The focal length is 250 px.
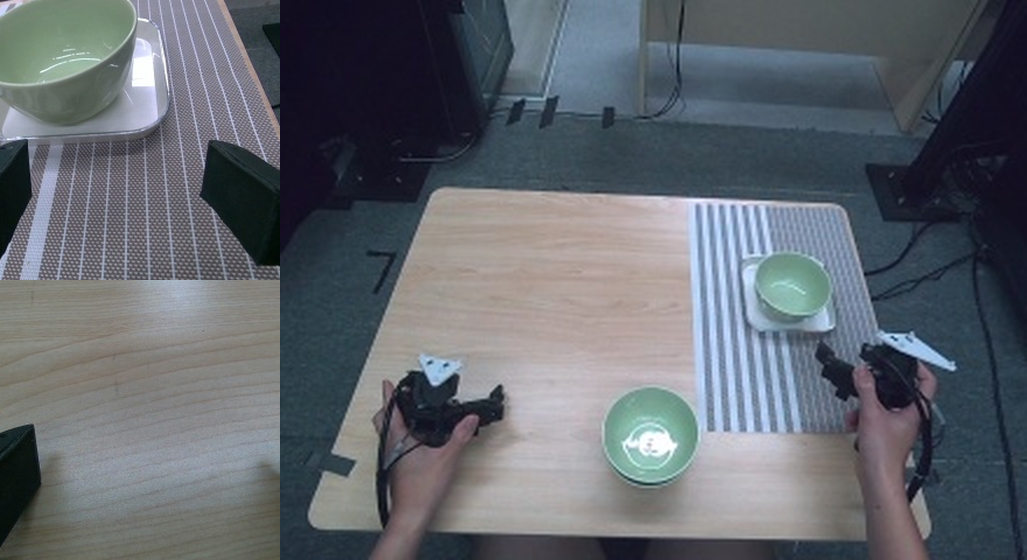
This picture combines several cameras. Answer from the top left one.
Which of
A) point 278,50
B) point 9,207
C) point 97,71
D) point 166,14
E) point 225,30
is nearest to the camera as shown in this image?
point 9,207

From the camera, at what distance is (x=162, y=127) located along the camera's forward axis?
200mm

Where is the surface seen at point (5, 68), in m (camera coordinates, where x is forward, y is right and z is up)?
(0.194, -0.112, 0.060)

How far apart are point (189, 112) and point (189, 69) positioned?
0.05 m

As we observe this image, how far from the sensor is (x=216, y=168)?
93 millimetres

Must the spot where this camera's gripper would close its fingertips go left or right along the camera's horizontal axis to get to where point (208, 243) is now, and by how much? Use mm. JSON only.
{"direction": "right", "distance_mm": 48}

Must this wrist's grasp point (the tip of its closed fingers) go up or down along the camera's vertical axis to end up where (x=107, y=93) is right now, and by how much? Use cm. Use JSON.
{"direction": "up", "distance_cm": 4.1}

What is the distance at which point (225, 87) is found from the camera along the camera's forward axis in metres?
0.22

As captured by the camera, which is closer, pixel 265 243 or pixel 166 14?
pixel 265 243

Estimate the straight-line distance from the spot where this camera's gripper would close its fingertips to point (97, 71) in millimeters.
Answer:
63

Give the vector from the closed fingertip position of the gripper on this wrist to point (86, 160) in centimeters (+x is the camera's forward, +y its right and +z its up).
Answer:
(7.3, -2.9, -0.7)

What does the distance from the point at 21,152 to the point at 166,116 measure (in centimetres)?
14.0

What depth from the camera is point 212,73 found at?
23.3cm

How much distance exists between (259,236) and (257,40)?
1429 millimetres

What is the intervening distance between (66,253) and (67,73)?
158 mm

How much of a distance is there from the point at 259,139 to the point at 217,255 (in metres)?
0.09

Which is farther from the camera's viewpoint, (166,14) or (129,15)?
(166,14)

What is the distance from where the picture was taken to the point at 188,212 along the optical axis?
0.524 ft

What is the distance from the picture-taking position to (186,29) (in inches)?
10.93

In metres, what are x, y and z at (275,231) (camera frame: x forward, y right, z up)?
(0.073, 0.035, -0.024)

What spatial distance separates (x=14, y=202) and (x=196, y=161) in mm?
130

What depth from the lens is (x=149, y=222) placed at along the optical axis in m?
0.16

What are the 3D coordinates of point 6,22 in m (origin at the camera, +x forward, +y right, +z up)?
(0.195, -0.111, 0.098)

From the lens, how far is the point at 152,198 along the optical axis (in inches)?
6.52

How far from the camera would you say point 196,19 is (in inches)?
11.34

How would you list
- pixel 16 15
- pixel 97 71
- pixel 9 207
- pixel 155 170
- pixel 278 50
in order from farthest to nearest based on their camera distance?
pixel 278 50 → pixel 16 15 → pixel 155 170 → pixel 97 71 → pixel 9 207

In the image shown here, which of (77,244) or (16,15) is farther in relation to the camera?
(16,15)
